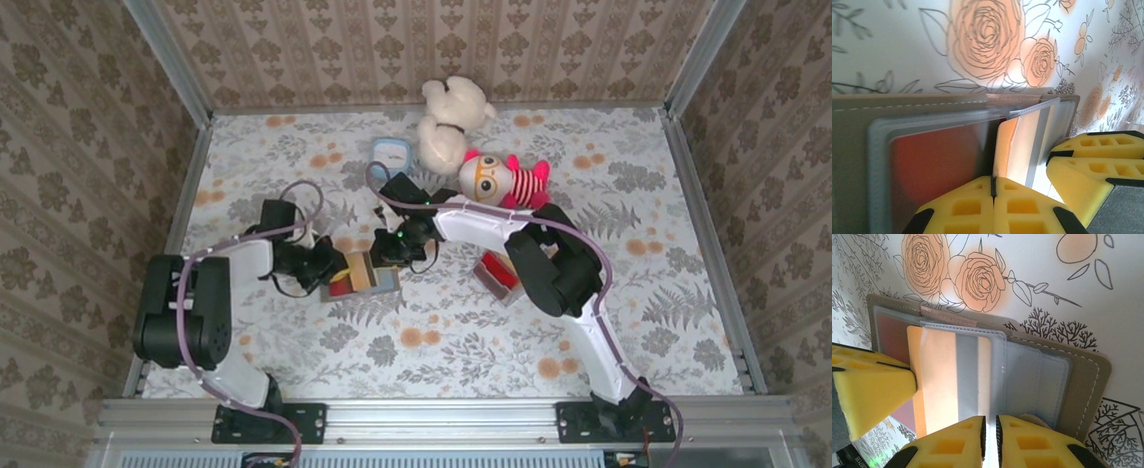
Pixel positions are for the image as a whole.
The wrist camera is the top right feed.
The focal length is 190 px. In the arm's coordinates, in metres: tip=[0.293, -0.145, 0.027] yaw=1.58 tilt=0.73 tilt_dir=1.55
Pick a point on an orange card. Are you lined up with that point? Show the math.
Orange card: at (1007, 146)
Going straight down, the gripper lands at: (980, 175)
Gap right in the image ~ 0.019 m
Gap up in the image ~ 0.011 m
Image right, in the arm's axes = (cos(yaw), sin(yaw)) = (cos(1.58), sin(1.58)) = (-0.009, 1.000)
Image up, in the arm's axes = (-sin(yaw), cos(yaw)) = (-1.000, -0.009)
Move = gap right * image right + gap up * image up = 0.019 * (-0.009, 1.000) + 0.011 * (-1.000, -0.009) = (-0.011, 0.019) m
Goal = tip + move = (0.293, -0.145) + (-0.011, 0.019) = (0.282, -0.126) m
Distance to move = sqrt((-0.011)**2 + 0.019**2) = 0.022 m
Lined up (within 0.02 m)? 0.022 >= 0.02, so no
